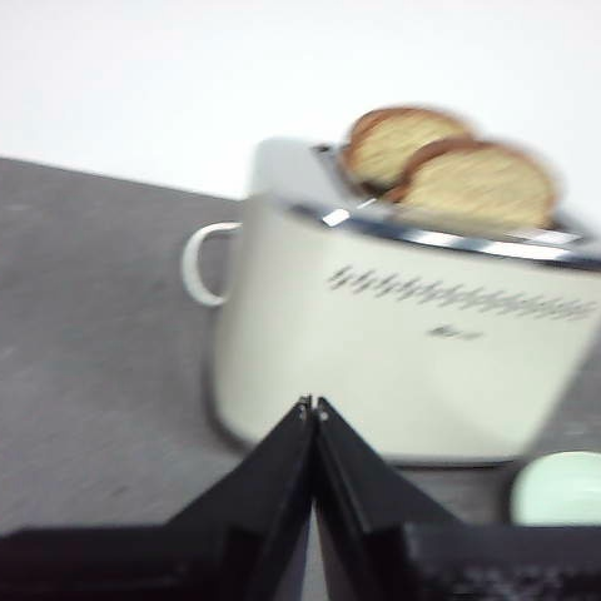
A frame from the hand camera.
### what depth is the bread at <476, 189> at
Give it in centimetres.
33.4

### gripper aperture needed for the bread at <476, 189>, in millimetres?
45

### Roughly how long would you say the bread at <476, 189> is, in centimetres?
9.3

